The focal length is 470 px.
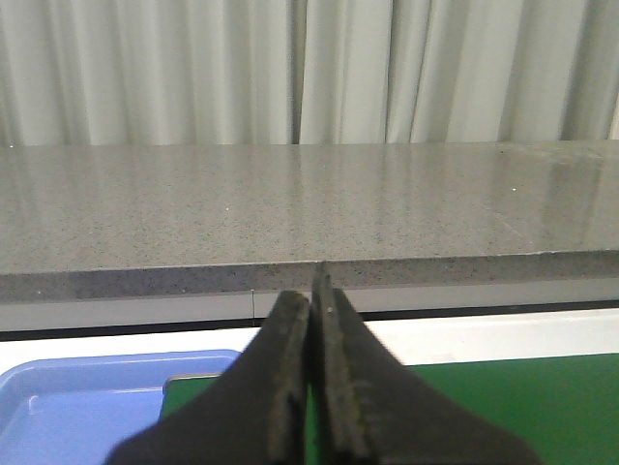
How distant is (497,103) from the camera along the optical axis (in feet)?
3.87

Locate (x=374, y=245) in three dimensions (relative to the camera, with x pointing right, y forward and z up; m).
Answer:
(0.087, 0.638, -0.047)

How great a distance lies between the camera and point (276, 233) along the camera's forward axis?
67.6 centimetres

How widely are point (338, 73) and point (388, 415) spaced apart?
44.34 inches

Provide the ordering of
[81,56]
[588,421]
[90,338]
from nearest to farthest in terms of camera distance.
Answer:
1. [588,421]
2. [90,338]
3. [81,56]

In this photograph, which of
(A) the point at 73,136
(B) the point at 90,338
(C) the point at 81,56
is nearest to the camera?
(B) the point at 90,338

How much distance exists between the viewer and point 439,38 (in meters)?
1.10

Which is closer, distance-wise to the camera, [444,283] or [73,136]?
[444,283]

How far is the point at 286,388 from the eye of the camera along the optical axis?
2.96 inches

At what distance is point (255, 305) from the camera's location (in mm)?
623

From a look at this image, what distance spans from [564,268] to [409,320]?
0.700 feet

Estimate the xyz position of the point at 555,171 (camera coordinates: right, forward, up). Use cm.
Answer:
(48.6, 94.8, 7.7)

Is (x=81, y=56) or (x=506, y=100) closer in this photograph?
(x=81, y=56)

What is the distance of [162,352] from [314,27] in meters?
0.78

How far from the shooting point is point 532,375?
1.435 feet

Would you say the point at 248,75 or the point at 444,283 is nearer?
the point at 444,283

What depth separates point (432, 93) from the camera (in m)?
1.17

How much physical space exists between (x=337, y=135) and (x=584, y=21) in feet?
2.10

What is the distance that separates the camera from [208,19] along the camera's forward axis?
1.04 m

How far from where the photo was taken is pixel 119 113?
3.709 ft

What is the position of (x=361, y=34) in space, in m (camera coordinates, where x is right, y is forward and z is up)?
(0.115, 1.082, 0.400)

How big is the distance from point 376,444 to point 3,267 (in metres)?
0.65

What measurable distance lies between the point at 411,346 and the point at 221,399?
21.91 inches
